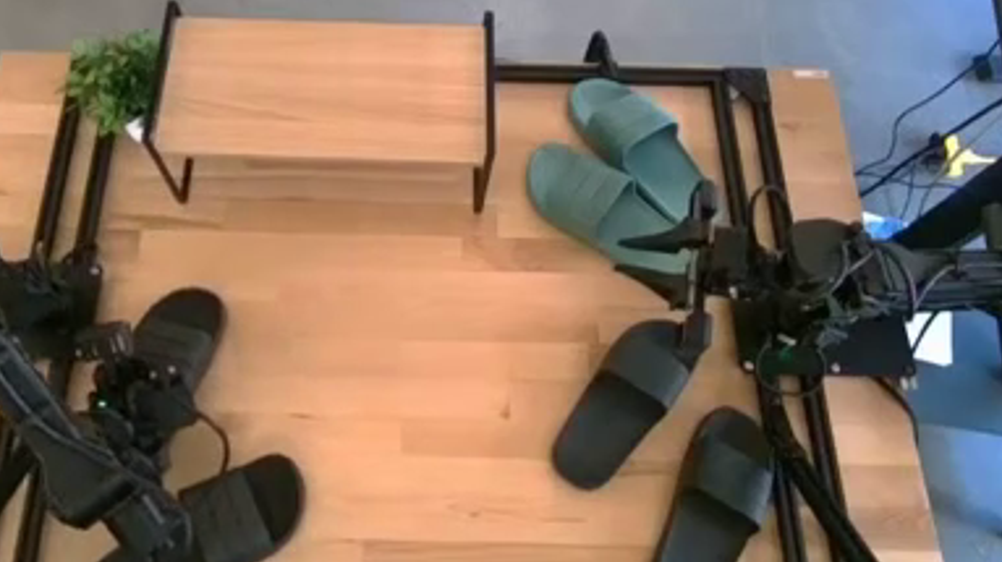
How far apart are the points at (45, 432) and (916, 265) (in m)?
0.851
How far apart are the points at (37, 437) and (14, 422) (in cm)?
2.4
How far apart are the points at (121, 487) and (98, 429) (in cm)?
5.5
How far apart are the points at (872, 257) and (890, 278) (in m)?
0.026
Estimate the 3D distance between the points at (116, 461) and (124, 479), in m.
0.018
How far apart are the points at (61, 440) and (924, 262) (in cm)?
85.3
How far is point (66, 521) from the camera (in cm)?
70.9
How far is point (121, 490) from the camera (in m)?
0.723
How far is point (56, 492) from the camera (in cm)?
70.2
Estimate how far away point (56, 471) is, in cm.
70.0
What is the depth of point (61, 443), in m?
0.700
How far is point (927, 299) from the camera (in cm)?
92.0
